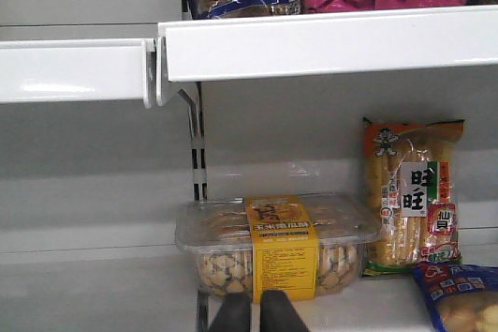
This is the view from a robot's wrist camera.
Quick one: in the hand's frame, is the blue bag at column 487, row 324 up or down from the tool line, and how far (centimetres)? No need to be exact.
down: 19 cm

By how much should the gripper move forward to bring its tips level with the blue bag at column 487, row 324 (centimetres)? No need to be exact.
27 cm

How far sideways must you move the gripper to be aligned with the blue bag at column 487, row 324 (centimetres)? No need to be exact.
right: 22 cm

